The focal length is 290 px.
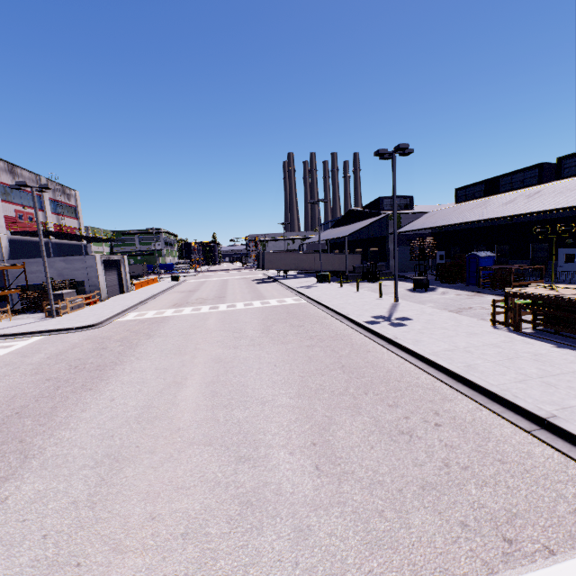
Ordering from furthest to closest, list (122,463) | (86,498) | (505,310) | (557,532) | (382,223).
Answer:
(382,223) → (505,310) → (122,463) → (86,498) → (557,532)

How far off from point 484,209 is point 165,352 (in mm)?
28272

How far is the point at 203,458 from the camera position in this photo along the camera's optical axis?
595cm

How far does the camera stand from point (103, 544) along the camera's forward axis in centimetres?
427

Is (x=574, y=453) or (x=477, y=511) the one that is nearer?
(x=477, y=511)

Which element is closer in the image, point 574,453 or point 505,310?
point 574,453

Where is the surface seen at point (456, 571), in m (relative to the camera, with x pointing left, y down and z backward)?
(-2.12, 3.55, -3.62)

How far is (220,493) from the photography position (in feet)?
16.5

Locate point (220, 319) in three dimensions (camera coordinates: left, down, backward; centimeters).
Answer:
(441, 210, -1895)

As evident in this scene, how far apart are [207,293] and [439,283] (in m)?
24.6

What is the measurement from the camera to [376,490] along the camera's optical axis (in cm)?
488

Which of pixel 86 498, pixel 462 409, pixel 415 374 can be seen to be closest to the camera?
pixel 86 498

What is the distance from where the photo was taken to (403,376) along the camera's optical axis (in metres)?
9.05

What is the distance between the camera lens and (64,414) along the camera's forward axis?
26.6ft

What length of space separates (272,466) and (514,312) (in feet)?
38.5

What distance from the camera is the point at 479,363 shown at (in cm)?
905

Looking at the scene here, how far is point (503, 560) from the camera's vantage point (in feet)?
12.1

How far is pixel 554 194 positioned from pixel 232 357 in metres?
24.8

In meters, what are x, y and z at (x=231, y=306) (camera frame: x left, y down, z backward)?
(4.65, 1.53, -23.81)

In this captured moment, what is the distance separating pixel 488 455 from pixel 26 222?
43.0 meters

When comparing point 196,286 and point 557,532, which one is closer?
point 557,532

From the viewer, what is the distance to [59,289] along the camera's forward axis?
2784 centimetres

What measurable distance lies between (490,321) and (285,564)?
1308 centimetres
